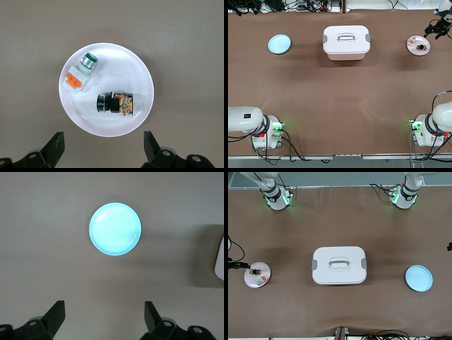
Question: How much distance lies between pixel <43, 131> and the orange switch near <114, 103>, point to point? Roughly is fine. Answer in a sentence.
Answer: The distance from pixel <43, 131> to the orange switch near <114, 103> is 0.20 m.

Question: Guess how far the orange switch near <114, 103> is from the lens. Roughly is fine. Answer in a sentence.
Answer: The camera sees the orange switch near <114, 103> at a depth of 0.25 m.

Question: How far does the plate near <115, 62> sit from pixel <31, 72>? Roughly is fine. Answer in a sentence.
Answer: The 3D distance between pixel <31, 72> and the plate near <115, 62> comes to 0.19 m.

Question: distance from camera to pixel <41, 157>? Roughly is fine. Answer in a sentence.
Answer: From where the picture was taken, pixel <41, 157> is about 0.10 m away.

